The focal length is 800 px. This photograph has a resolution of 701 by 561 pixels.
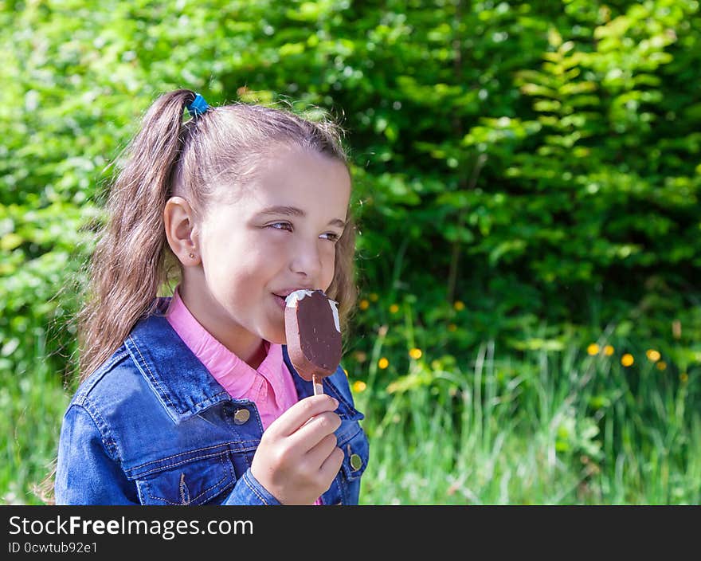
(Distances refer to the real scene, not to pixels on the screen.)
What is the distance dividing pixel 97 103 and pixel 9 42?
1.06 meters

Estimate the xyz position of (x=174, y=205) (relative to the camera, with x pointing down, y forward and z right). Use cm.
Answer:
(-14, 148, -33)

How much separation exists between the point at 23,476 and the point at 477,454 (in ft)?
5.44

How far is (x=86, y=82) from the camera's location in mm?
3686

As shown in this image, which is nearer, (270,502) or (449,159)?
(270,502)

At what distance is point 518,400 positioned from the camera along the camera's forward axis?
362 cm

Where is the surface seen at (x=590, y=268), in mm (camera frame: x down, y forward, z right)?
(-56, 3857, 1163)

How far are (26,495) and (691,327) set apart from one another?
307cm

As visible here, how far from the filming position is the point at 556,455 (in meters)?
3.22

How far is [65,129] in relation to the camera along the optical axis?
12.5ft

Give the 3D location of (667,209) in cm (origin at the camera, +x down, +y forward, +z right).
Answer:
(-38, 419, 167)

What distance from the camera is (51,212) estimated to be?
11.3ft

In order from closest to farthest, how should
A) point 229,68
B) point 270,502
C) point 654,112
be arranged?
point 270,502, point 229,68, point 654,112

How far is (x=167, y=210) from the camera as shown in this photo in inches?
58.5

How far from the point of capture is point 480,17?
374 cm

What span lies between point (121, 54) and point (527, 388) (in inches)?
90.9

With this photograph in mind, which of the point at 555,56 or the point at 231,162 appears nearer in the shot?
the point at 231,162

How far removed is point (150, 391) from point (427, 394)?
218cm

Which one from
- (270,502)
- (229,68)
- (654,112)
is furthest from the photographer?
(654,112)

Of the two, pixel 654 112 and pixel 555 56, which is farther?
pixel 654 112

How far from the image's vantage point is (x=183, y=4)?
336 cm

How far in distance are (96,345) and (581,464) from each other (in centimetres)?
234

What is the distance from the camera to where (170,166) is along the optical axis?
5.07 feet
